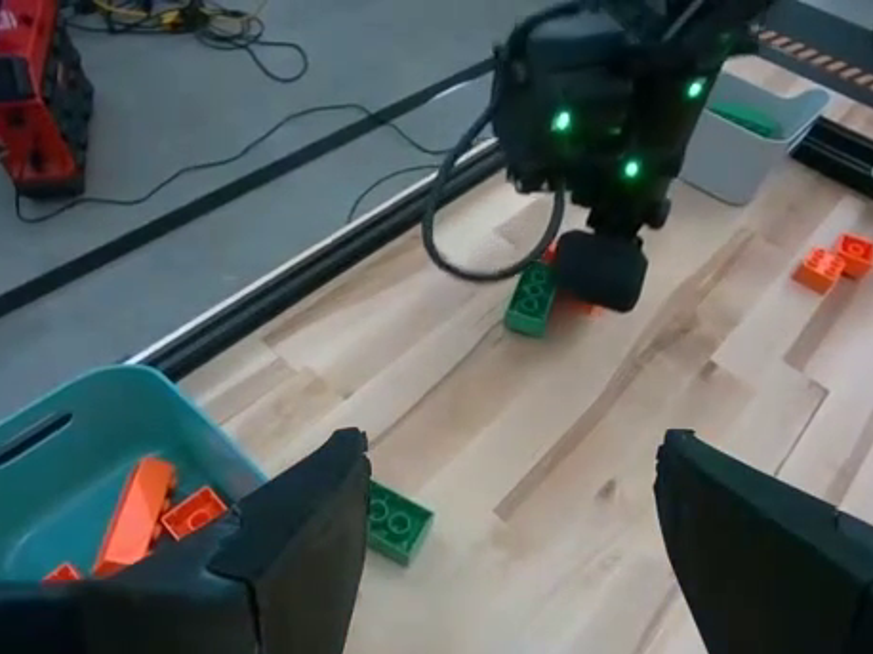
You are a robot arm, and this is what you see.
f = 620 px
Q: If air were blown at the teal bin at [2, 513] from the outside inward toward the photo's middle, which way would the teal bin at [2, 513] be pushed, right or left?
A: right
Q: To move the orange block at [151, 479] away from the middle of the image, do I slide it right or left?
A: left
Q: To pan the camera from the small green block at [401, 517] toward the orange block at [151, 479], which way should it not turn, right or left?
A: right
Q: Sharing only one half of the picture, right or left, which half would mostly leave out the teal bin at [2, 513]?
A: right
